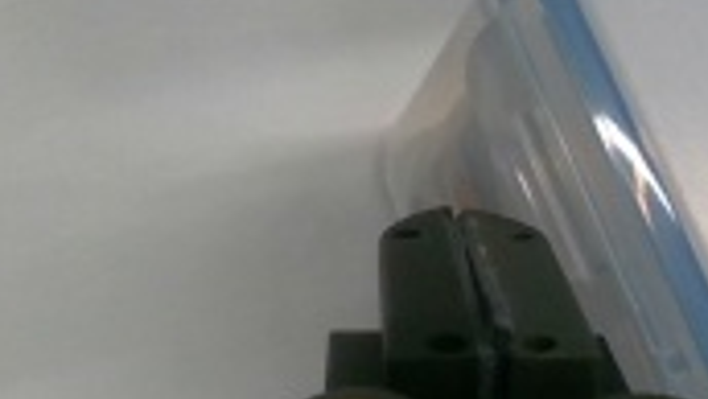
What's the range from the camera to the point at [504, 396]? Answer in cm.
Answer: ~8.3 centimetres
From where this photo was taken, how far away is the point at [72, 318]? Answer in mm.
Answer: ~134 millimetres
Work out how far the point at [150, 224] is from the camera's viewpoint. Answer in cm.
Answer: ~14.3 centimetres
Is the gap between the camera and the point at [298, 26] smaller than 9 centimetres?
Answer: no
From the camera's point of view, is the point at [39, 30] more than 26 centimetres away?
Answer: no
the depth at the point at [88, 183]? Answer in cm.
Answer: ~14.2 centimetres
